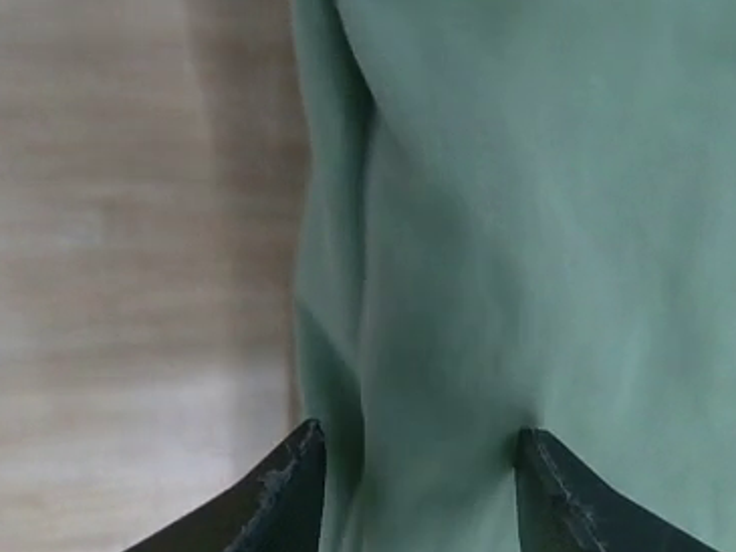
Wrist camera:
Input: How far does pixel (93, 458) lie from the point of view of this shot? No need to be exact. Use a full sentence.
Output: From the viewpoint of this photo, pixel (93, 458) is 7 inches away.
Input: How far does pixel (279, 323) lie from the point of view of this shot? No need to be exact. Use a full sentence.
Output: From the viewpoint of this photo, pixel (279, 323) is 7 inches away.
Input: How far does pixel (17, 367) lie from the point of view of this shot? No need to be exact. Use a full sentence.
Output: From the viewpoint of this photo, pixel (17, 367) is 6 inches away.
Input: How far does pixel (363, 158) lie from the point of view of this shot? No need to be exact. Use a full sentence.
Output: From the viewpoint of this photo, pixel (363, 158) is 6 inches away.
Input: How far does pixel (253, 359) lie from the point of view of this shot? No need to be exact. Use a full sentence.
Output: From the viewpoint of this photo, pixel (253, 359) is 7 inches away.
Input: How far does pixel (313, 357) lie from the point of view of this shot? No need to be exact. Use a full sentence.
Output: From the viewpoint of this photo, pixel (313, 357) is 6 inches away.
